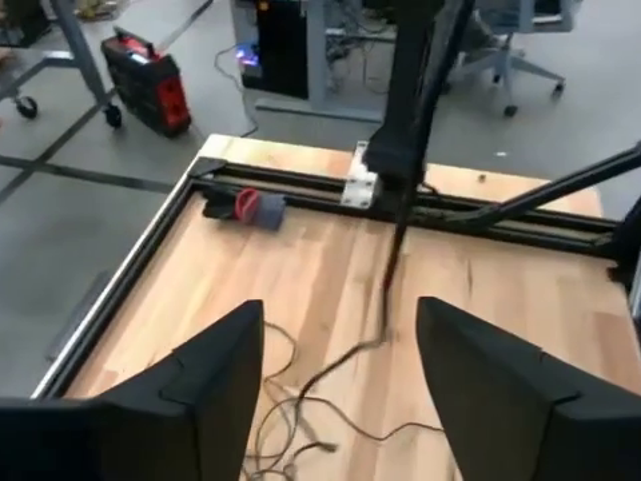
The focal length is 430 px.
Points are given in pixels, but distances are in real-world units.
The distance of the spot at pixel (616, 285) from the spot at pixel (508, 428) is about 0.7 m.
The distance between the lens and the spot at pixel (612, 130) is 2.3 m.
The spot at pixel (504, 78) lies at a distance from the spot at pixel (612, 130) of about 0.6 m.
